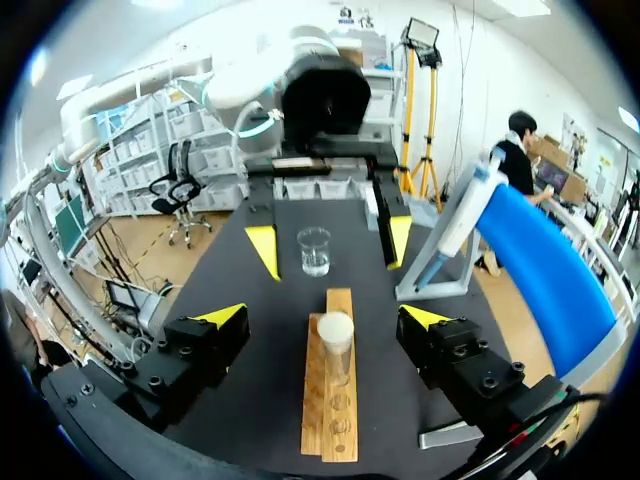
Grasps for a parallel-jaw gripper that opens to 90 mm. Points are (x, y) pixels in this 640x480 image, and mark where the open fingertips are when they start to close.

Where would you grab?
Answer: [[294, 250], [335, 247]]

